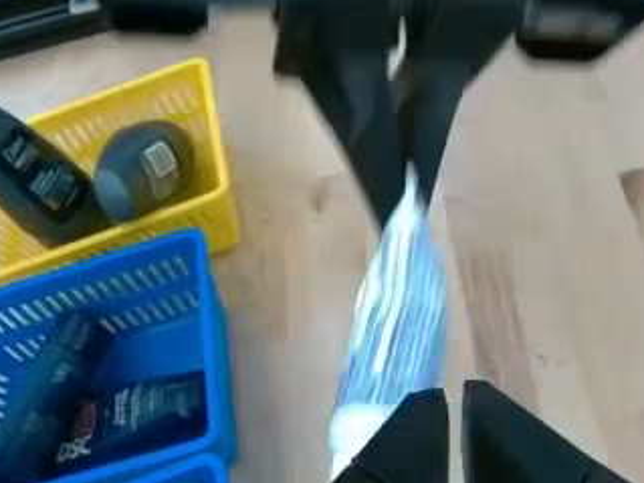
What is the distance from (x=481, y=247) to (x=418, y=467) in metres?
0.28

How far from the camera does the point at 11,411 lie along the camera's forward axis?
31.0 centimetres

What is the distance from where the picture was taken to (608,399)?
0.28 m

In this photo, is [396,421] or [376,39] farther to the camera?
[376,39]

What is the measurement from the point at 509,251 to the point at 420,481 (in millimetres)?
278

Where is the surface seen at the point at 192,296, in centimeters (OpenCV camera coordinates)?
(-6.7, 2.9, 35.2)

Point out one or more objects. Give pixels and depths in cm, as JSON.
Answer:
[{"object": "short dark tube", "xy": [110, 411], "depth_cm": 31.0}]

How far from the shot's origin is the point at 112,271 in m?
0.34

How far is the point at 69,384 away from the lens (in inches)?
12.39

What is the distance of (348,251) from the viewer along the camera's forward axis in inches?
14.25

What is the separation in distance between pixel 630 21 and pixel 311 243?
20.2 centimetres

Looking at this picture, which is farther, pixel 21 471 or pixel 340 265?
pixel 340 265

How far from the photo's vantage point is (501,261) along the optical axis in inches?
13.00

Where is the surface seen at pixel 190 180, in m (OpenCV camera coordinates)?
(-0.073, -0.034, 0.384)

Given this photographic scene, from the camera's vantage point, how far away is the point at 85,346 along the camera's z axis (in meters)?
0.33

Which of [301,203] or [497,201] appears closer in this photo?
[497,201]

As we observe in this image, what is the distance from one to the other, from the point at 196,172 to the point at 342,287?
11.5cm

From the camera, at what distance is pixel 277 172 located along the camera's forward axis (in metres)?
0.41
